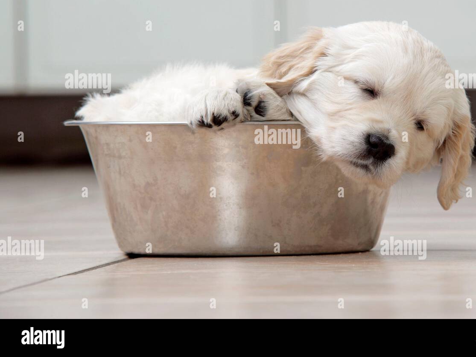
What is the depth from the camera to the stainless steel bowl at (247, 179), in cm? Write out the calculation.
Edge pixels: (102, 189), (389, 191)
True size across the line of sight ~ 20.7 cm
Size in pixels = sqrt((389 - 102)**2 + (191 - 189)**2) = 287 px
Focal length ~ 1780 px
Distance = focal length * true size / size in pixels = 1780 * 20.7 / 287 = 128.4 cm
